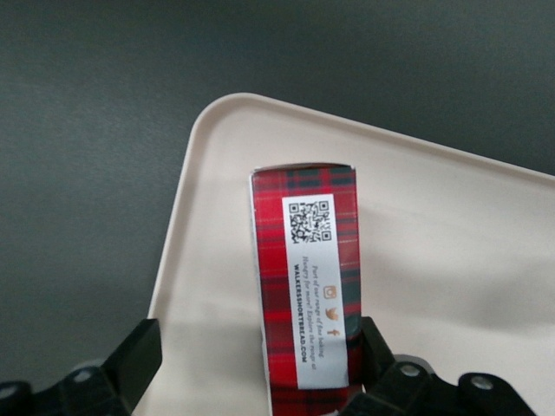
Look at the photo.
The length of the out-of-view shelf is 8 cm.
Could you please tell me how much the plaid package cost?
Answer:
Sorry, I can't tell from the photo.
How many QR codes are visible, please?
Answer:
Just one.
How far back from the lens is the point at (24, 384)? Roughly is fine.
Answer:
4 inches
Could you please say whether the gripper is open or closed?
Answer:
It is open.
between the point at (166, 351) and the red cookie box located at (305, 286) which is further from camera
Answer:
the point at (166, 351)
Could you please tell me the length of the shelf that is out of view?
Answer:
The shelf is 8 cm long.
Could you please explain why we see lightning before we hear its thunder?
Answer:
Light travels much faster through air than sound does.
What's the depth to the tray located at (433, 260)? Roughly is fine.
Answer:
9 inches
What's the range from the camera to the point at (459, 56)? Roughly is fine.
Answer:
9 inches
